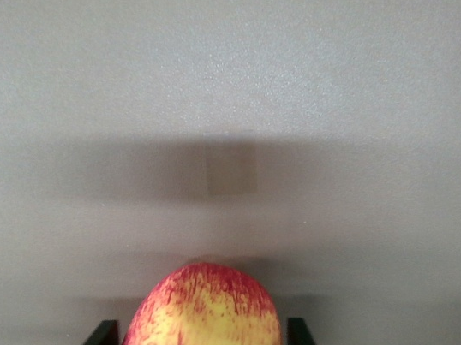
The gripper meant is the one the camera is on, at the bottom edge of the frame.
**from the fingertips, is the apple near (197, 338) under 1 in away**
No

